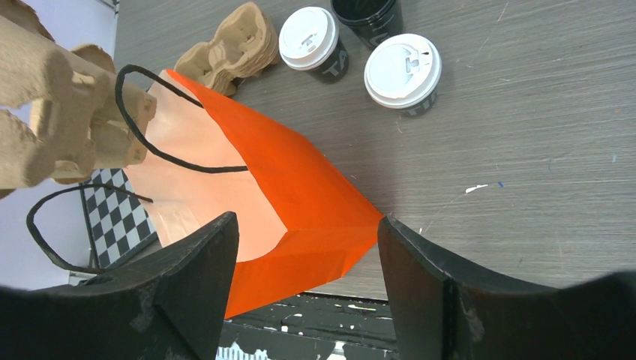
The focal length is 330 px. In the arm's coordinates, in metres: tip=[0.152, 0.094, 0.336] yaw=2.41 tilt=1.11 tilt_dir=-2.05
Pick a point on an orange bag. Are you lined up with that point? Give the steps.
Orange bag: pixel (307, 217)
Spot straight below the gripper: (421, 233)
Error right in the picture ≈ -0.054 m
Error up in the picture ≈ 0.011 m
Picture right, in the arm's axes = (cos(yaw), sin(yaw)) = (cos(2.41), sin(2.41)) = (-0.744, 0.668)
Picture up, in the arm's axes = (-sin(yaw), cos(yaw)) = (-0.668, -0.744)
Move = error right × picture right + error up × picture up = -0.054 × (-0.744, 0.668) + 0.011 × (-0.668, -0.744) = (0.033, -0.044) m
New position = tip + move = (0.152, 0.094) + (0.033, -0.044) = (0.185, 0.050) m
Distance to move = √(0.033² + (-0.044)²) = 0.055 m
Lined up (within 0.02 m)? 0.055 ≥ 0.02, so no
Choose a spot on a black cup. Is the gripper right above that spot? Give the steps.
Black cup: pixel (372, 16)
Spot straight below the gripper: (421, 233)
Error right in the picture ≈ -0.025 m
Error up in the picture ≈ 0.263 m
Picture right, in the arm's axes = (cos(yaw), sin(yaw)) = (cos(2.41), sin(2.41)) = (-0.744, 0.668)
Picture up, in the arm's axes = (-sin(yaw), cos(yaw)) = (-0.668, -0.744)
Move = error right × picture right + error up × picture up = -0.025 × (-0.744, 0.668) + 0.263 × (-0.668, -0.744) = (-0.157, -0.212) m
New position = tip + move = (0.152, 0.094) + (-0.157, -0.212) = (-0.005, -0.118) m
Distance to move = √((-0.157)² + (-0.212)²) = 0.264 m
Lined up (within 0.02 m)? 0.264 ≥ 0.02, so no
